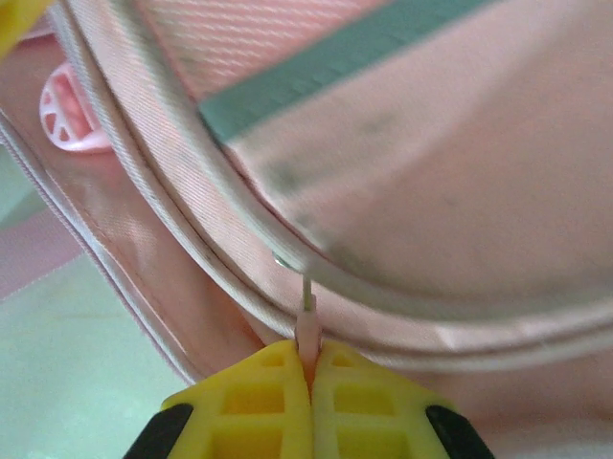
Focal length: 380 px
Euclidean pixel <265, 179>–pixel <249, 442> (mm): 56
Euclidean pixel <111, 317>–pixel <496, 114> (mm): 160
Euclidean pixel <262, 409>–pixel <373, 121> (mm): 69
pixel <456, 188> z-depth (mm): 93
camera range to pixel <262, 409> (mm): 73
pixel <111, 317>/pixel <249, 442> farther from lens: pixel <111, 317>
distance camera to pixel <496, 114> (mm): 89
